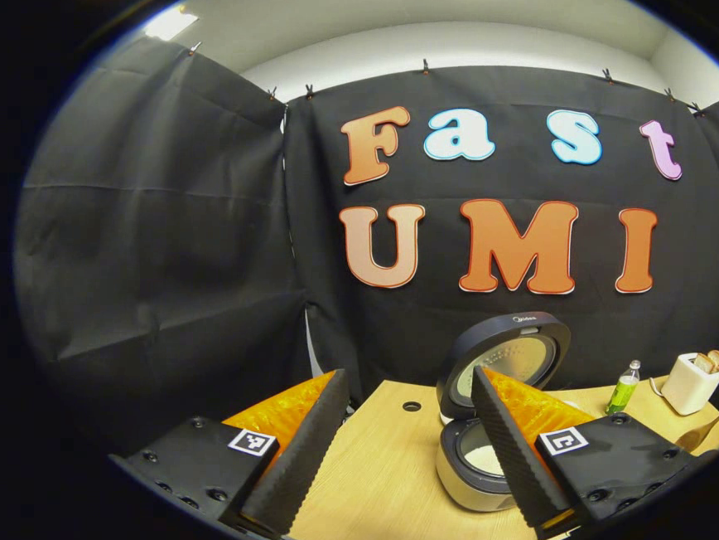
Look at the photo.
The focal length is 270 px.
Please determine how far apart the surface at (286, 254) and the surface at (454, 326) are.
74.5 cm
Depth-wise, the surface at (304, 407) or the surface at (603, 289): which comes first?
the surface at (304, 407)
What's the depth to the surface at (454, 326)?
82.1 cm
